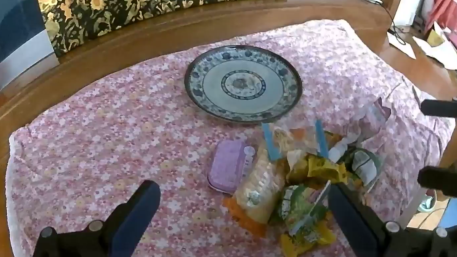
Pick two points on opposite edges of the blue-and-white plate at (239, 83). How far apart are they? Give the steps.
Actual span ≈ 17.5 cm
Edge pixels: (185, 84), (301, 84)
Apparent span = 301 − 185 = 116 px
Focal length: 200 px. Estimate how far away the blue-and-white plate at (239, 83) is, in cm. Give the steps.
Distance = focal length × actual span / apparent span = 200 × 17.5 / 116 = 30.2 cm
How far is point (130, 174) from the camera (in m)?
0.205
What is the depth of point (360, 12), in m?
0.499
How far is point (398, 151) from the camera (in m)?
0.224
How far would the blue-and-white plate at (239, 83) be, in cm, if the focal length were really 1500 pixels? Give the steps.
Distance = focal length × actual span / apparent span = 1500 × 17.5 / 116 = 226.3 cm
